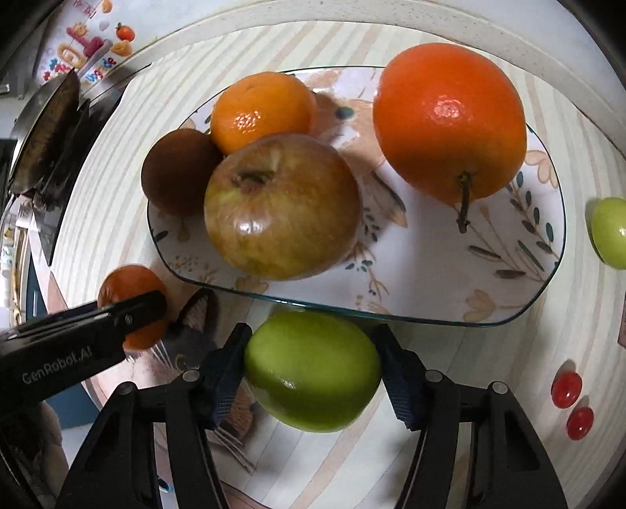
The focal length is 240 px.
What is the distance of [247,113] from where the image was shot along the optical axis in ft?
0.327

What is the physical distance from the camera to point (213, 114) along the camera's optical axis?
0.109 metres

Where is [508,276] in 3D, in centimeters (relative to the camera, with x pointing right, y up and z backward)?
(10.2, -0.6, -9.4)

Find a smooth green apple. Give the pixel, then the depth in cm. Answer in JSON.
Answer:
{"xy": [312, 370], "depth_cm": 8.2}

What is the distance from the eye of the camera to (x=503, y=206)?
106mm

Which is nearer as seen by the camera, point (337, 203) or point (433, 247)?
point (337, 203)

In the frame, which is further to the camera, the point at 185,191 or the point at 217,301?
the point at 217,301

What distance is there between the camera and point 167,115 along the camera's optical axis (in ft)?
0.665

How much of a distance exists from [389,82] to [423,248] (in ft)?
0.268

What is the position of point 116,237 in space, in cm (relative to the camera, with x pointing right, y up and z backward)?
(-20.2, 2.9, -18.9)

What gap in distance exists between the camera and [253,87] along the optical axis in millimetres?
97

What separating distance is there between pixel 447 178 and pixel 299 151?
56mm

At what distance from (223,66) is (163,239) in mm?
224

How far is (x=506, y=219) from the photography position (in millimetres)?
104

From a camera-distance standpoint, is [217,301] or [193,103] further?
[193,103]

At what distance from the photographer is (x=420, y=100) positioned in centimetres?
6.4

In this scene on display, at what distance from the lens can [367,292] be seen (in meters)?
0.108

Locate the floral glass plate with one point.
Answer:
(430,305)

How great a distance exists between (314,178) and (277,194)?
1.4cm
